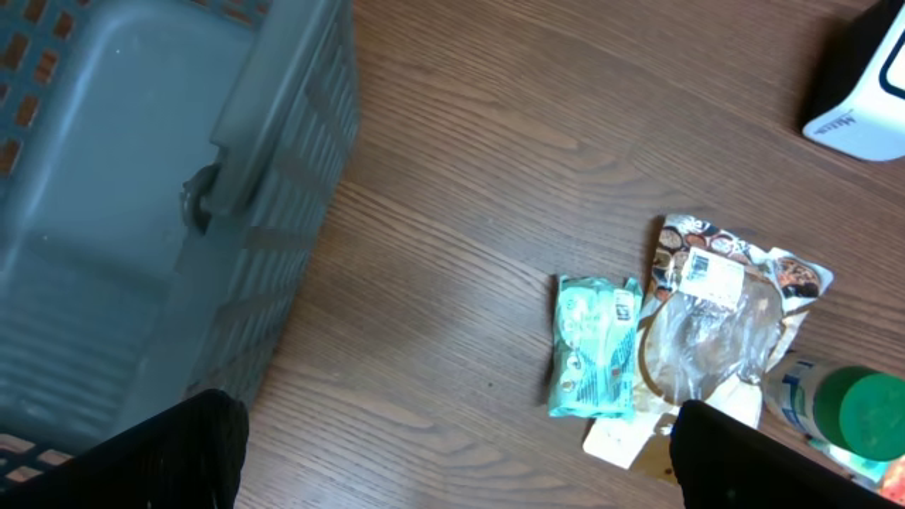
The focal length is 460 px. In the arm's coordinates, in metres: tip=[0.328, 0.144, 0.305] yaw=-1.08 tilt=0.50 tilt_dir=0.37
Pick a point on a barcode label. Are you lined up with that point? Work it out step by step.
Barcode label: pixel (711, 283)
Where the gripper would land: (428, 308)
Error right in the image ~ 0.237 m
Error up in the image ~ 0.024 m
Image right, in the arm's axes = (cos(yaw), sin(yaw)) = (cos(-1.08), sin(-1.08)) = (0.471, -0.882)
Image up, in the arm's axes = (-sin(yaw), cos(yaw)) = (0.882, 0.471)
Move = error right * image right + error up * image up = 0.237 * (0.471, -0.882) + 0.024 * (0.882, 0.471) = (0.133, -0.198) m
Target = tip + move = (0.328, 0.144) + (0.133, -0.198) = (0.461, -0.054) m
Distance to move = sqrt(0.133**2 + (-0.198)**2) = 0.239 m
Lined up (within 0.02 m)? 0.239 >= 0.02, so no
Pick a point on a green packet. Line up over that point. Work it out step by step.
Green packet: pixel (598, 306)
Where the gripper would land: (428, 308)
Error right in the image ~ 0.144 m
Error up in the image ~ 0.004 m
Image right, in the arm's axes = (cos(yaw), sin(yaw)) = (cos(-1.08), sin(-1.08)) = (0.471, -0.882)
Image up, in the arm's axes = (-sin(yaw), cos(yaw)) = (0.882, 0.471)
Move = error right * image right + error up * image up = 0.144 * (0.471, -0.882) + 0.004 * (0.882, 0.471) = (0.071, -0.125) m
Target = tip + move = (0.328, 0.144) + (0.071, -0.125) = (0.399, 0.019) m
Distance to move = sqrt(0.071**2 + (-0.125)**2) = 0.144 m
Lined up already (within 0.02 m)? 0.144 >= 0.02, so no
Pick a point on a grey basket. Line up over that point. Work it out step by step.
Grey basket: pixel (180, 110)
Where the gripper would land: (428, 308)
Error right in the image ~ -0.210 m
Error up in the image ~ 0.163 m
Image right, in the arm's axes = (cos(yaw), sin(yaw)) = (cos(-1.08), sin(-1.08)) = (0.471, -0.882)
Image up, in the arm's axes = (-sin(yaw), cos(yaw)) = (0.882, 0.471)
Move = error right * image right + error up * image up = -0.210 * (0.471, -0.882) + 0.163 * (0.882, 0.471) = (0.045, 0.262) m
Target = tip + move = (0.328, 0.144) + (0.045, 0.262) = (0.373, 0.406) m
Distance to move = sqrt(0.045**2 + 0.262**2) = 0.266 m
Lined up already (within 0.02 m)? 0.266 >= 0.02, so no
